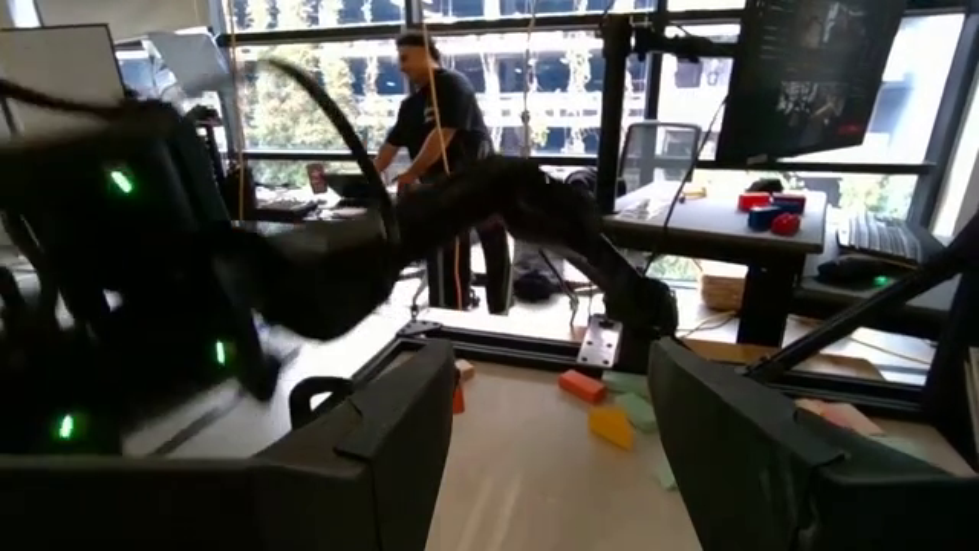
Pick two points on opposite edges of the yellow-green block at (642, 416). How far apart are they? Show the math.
True span: about 6.0 cm
Endpoints: (625, 393), (652, 430)
Span in the image = sqrt((652 - 625)^2 + (430 - 393)^2) = 46 px
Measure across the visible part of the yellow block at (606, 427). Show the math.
True span: about 4.9 cm
Endpoints: (589, 427), (630, 427)
Span in the image = 630 - 589 = 41 px
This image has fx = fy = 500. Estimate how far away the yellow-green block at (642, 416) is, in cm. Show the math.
Distance from the camera = focal length * true span / span in the image = 500 * 6.0 / 46 = 65.2 cm
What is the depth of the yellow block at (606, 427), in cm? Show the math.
Distance from the camera = focal length * true span / span in the image = 500 * 4.9 / 41 = 59.8 cm
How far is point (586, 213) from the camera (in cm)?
46.2
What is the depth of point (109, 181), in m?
0.19
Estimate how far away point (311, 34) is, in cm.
343.7
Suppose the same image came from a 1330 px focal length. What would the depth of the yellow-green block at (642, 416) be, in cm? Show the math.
Distance from the camera = focal length * true span / span in the image = 1330 * 6.0 / 46 = 173.5 cm
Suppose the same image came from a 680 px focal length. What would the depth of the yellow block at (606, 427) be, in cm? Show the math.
Distance from the camera = focal length * true span / span in the image = 680 * 4.9 / 41 = 81.3 cm
